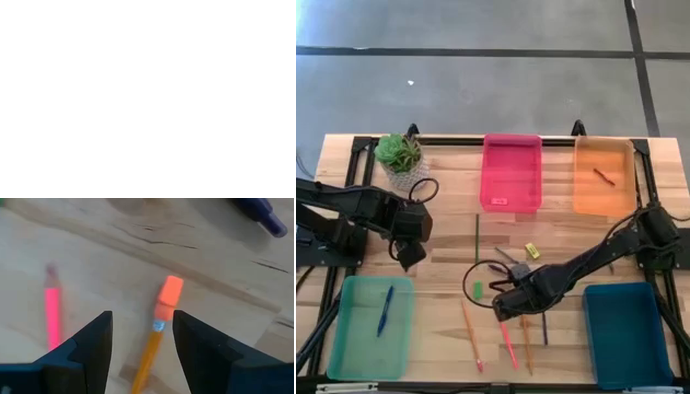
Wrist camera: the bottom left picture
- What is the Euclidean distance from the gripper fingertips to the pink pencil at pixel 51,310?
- Estimated at 66mm.
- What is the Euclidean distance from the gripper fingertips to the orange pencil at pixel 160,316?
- Estimated at 18mm.
